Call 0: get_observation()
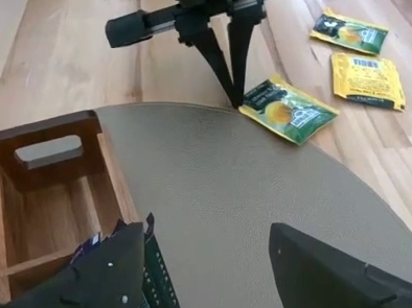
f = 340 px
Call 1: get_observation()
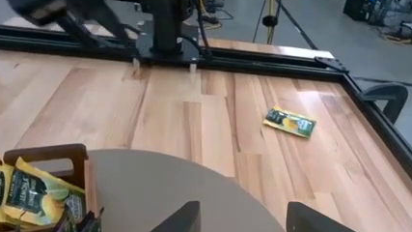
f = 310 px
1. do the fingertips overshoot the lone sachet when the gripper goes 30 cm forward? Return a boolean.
False
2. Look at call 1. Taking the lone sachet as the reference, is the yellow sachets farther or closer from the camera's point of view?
closer
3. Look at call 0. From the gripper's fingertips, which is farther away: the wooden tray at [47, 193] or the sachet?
sachet
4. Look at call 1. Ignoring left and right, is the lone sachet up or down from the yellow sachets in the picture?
up
